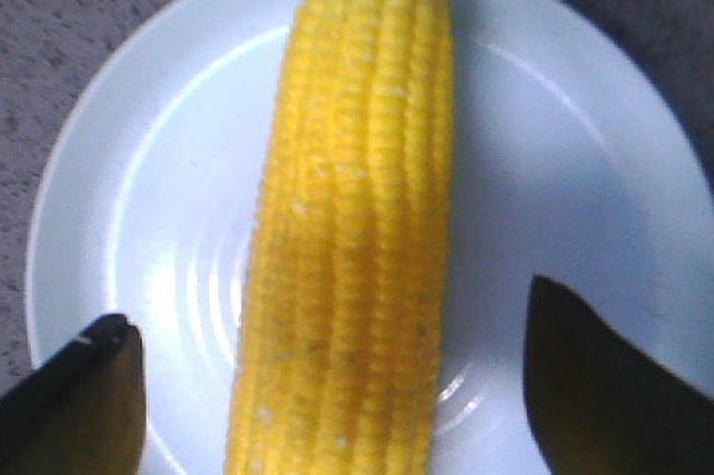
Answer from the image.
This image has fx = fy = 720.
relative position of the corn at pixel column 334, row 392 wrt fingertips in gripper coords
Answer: Left 0.1cm, down 3.3cm and forward 3.5cm
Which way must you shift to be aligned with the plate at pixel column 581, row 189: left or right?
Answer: Right
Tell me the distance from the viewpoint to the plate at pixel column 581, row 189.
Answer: 18.7cm
